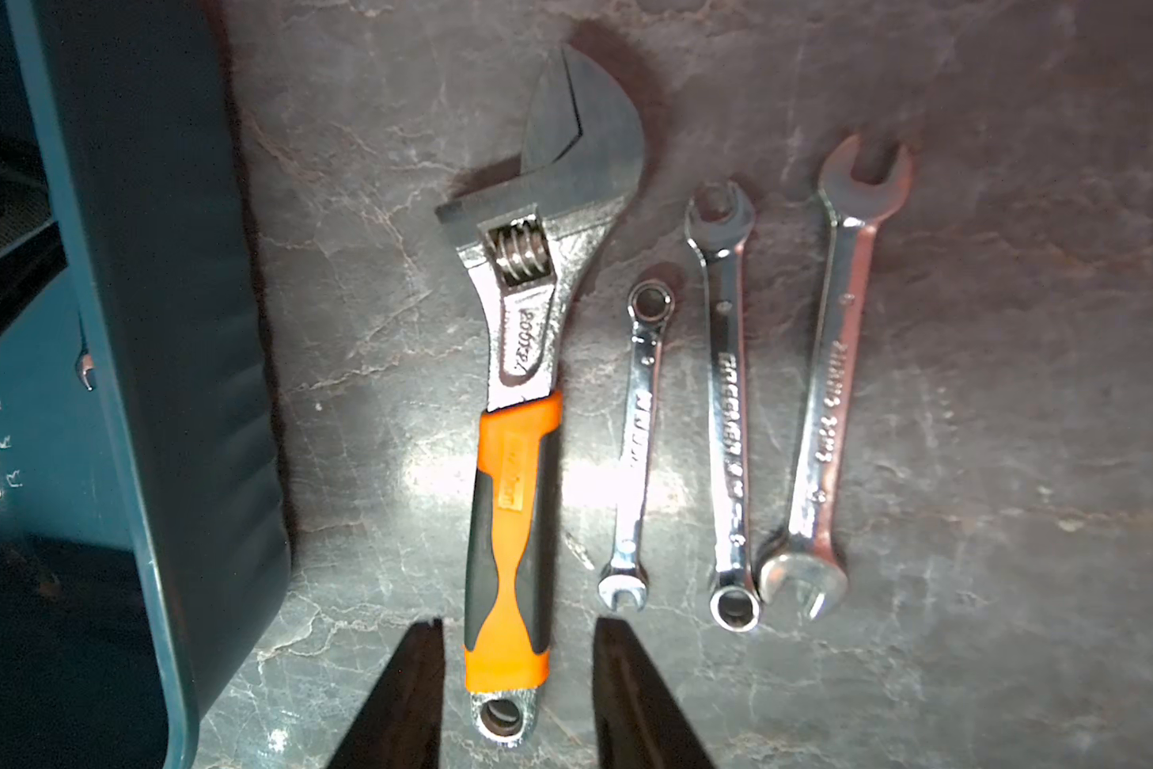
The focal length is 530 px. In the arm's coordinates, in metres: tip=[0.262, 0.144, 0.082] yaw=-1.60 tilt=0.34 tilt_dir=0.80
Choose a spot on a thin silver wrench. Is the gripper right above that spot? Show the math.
Thin silver wrench: at (718, 238)
Where the gripper would land: (576, 471)
Error right in the picture: about 0.035 m
Error up in the picture: about 0.066 m
Picture right, in the arm's axes = (cos(yaw), sin(yaw)) = (cos(-1.60), sin(-1.60)) = (-0.029, -1.000)
Picture up, in the arm's axes = (-sin(yaw), cos(yaw)) = (1.000, -0.029)
Move = error right * picture right + error up * picture up = 0.035 * (-0.029, -1.000) + 0.066 * (1.000, -0.029) = (0.065, -0.037) m
Goal = tip + move = (0.262, 0.144) + (0.065, -0.037) = (0.327, 0.107) m
Length of the move = sqrt(0.065^2 + (-0.037)^2) = 0.075 m
Lined up (within 0.02 m)? 0.075 >= 0.02, so no
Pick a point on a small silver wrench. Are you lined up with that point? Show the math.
Small silver wrench: at (797, 555)
Where the gripper would land: (576, 471)
Error right in the picture: about 0.063 m
Error up in the picture: about -0.015 m
Picture right, in the arm's axes = (cos(yaw), sin(yaw)) = (cos(-1.60), sin(-1.60)) = (-0.029, -1.000)
Picture up, in the arm's axes = (-sin(yaw), cos(yaw)) = (1.000, -0.029)
Move = error right * picture right + error up * picture up = 0.063 * (-0.029, -1.000) + (-0.015) * (1.000, -0.029) = (-0.017, -0.063) m
Goal = tip + move = (0.262, 0.144) + (-0.017, -0.063) = (0.245, 0.081) m
Length of the move = sqrt((-0.017)^2 + (-0.063)^2) = 0.065 m
Lined up (within 0.02 m)? 0.065 >= 0.02, so no
